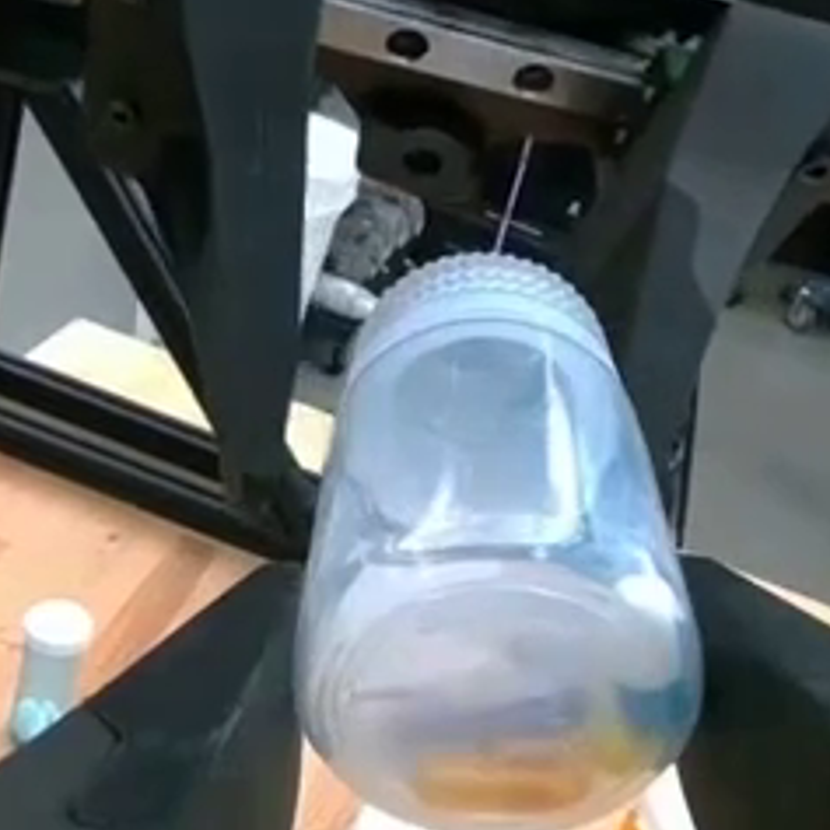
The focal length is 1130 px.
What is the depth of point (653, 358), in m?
0.138
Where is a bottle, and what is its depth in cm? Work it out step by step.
Position in the image: (495, 628)
Opposite edges: (313, 546), (670, 546)
Span in the image = 670 - 313 = 357 px
Actual span ~ 3.0 cm
Distance = focal length * actual span / span in the image = 1130 * 3.0 / 357 = 9.5 cm
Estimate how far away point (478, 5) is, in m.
0.168
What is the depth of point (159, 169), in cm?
15.2
